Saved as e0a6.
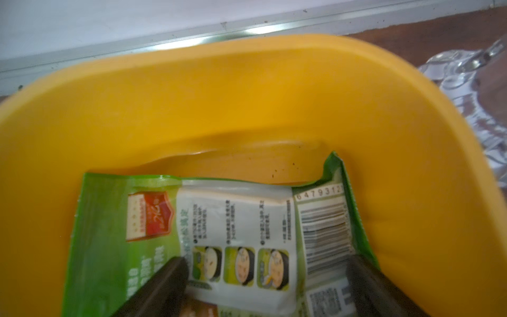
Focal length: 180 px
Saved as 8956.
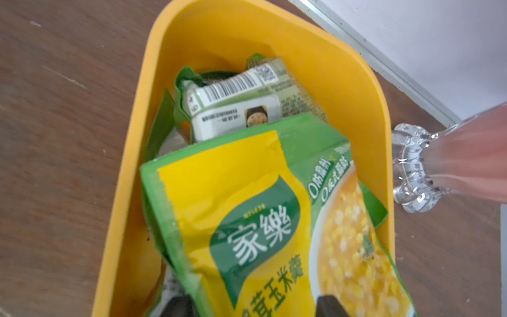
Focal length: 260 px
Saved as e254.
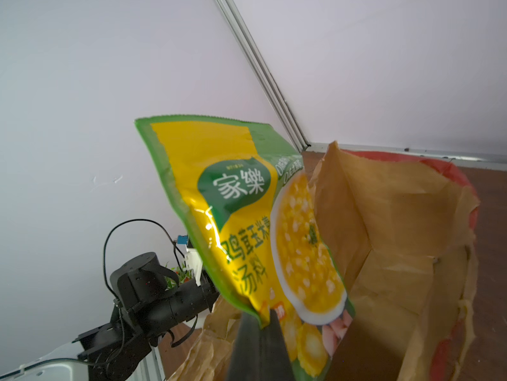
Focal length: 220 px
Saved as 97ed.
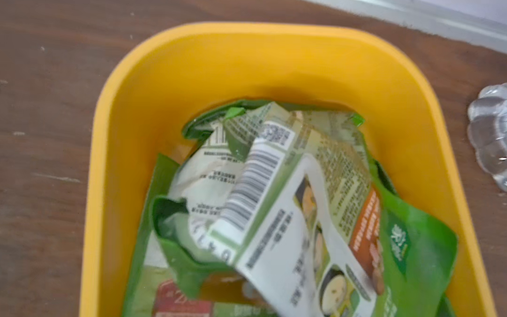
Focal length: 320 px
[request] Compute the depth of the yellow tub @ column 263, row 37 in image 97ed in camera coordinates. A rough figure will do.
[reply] 16 centimetres
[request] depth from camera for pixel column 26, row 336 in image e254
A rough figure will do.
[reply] 47 centimetres
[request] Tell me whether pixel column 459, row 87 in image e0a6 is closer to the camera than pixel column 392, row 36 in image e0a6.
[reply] yes
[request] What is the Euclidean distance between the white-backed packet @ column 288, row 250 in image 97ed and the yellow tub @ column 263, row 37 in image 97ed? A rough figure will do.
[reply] 11 centimetres
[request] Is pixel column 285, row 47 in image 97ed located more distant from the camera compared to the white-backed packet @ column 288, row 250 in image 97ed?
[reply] yes
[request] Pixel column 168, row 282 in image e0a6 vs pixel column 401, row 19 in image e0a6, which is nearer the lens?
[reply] pixel column 168, row 282 in image e0a6
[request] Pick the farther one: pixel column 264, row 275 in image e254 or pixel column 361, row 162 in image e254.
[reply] pixel column 361, row 162 in image e254
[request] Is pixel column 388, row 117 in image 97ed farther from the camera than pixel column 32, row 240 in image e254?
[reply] no
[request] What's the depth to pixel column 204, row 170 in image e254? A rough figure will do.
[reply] 10 centimetres
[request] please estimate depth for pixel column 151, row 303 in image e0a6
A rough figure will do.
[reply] 7 centimetres
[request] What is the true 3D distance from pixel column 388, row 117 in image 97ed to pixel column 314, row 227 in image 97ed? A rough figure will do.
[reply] 11 centimetres
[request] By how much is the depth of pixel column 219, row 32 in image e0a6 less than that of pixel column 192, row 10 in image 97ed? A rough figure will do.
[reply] 10 centimetres
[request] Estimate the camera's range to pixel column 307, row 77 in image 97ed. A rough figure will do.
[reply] 19 centimetres
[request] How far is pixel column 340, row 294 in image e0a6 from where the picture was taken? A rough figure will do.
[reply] 9 centimetres
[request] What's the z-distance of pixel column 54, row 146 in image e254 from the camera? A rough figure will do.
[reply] 42 centimetres
